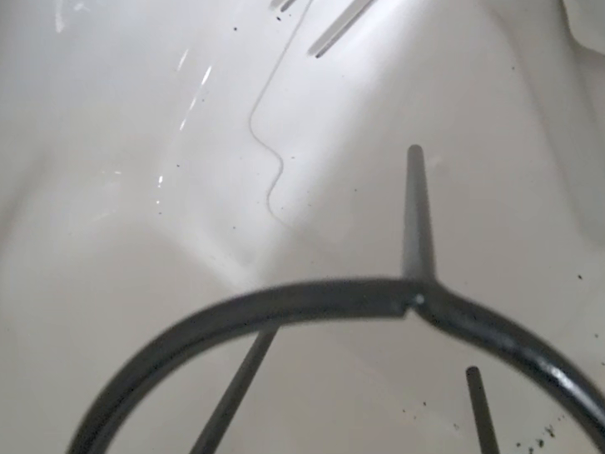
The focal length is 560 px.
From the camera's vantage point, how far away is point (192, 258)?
0.216 m

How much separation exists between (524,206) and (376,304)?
13.7 centimetres

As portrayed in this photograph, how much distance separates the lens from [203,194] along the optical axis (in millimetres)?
221

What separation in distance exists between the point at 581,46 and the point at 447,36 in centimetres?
4.4

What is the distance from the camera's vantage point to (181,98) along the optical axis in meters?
0.213

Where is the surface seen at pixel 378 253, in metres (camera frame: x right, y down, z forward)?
(0.029, 0.009, 0.208)

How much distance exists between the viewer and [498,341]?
0.225 ft

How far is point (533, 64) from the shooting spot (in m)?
0.174

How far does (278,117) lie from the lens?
0.679ft

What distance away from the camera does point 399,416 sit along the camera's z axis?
0.676 feet

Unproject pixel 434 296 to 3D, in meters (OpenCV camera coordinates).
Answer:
(0.017, 0.008, 0.070)

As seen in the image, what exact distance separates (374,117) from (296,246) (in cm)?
5.5

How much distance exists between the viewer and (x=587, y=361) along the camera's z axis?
0.651 feet

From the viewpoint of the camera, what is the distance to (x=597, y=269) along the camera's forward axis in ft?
0.623

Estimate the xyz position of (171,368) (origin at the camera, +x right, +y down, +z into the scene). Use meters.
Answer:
(-0.017, 0.018, 0.079)
